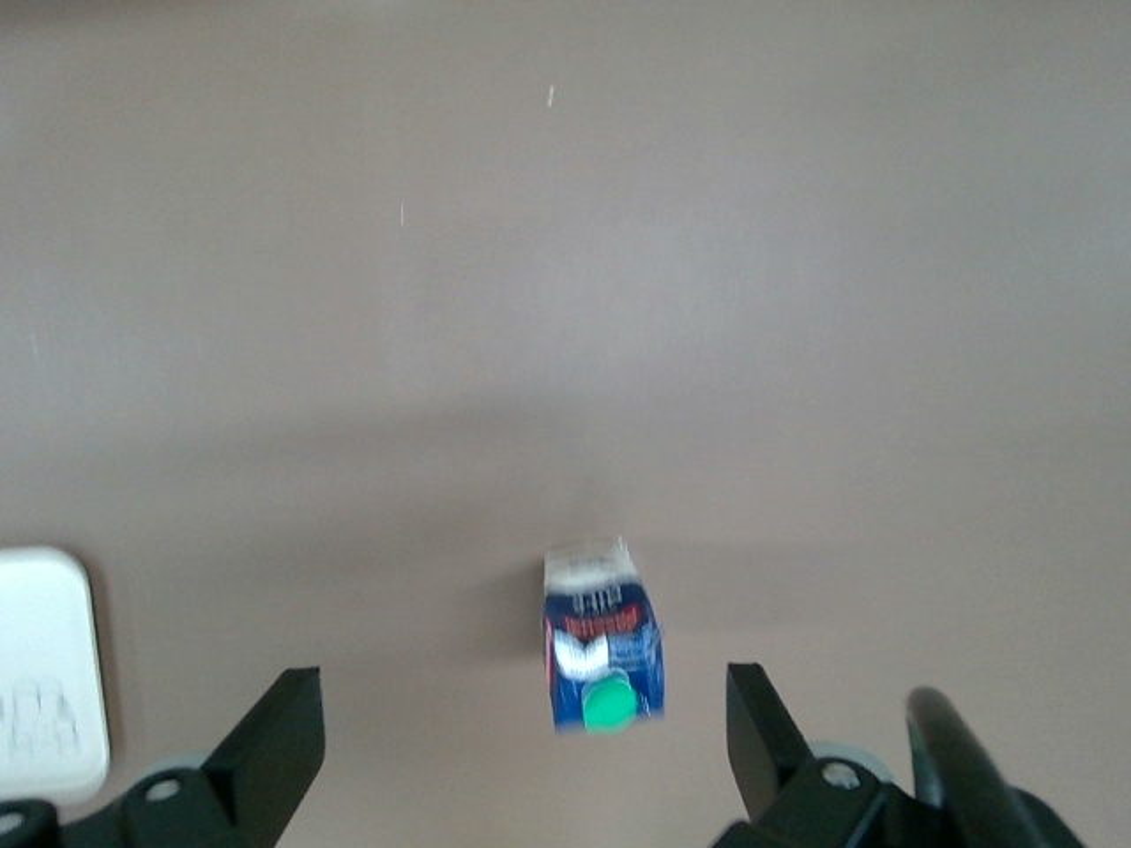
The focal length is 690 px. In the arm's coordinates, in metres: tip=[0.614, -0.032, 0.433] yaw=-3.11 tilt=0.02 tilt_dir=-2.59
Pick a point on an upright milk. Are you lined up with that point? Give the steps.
Upright milk: pixel (603, 638)
Spot straight below the gripper: (542, 443)
Offset right in the picture ≈ 0.038 m
Offset up in the picture ≈ -0.098 m
Picture right, in the arm's axes = (cos(yaw), sin(yaw)) = (cos(-3.11), sin(-3.11)) = (-1.000, -0.032)
Picture up, in the arm's axes = (-sin(yaw), cos(yaw)) = (0.032, -1.000)
Move = offset right · picture right + offset up · picture up = 0.038 · (-1.000, -0.032) + (-0.098) · (0.032, -1.000) = (-0.041, 0.097) m
Target = tip + move = (0.614, -0.032) + (-0.041, 0.097) = (0.573, 0.065) m
Distance to move = √((-0.041)² + 0.097²) = 0.105 m
Lined up (within 0.02 m)? 0.105 ≥ 0.02, so no
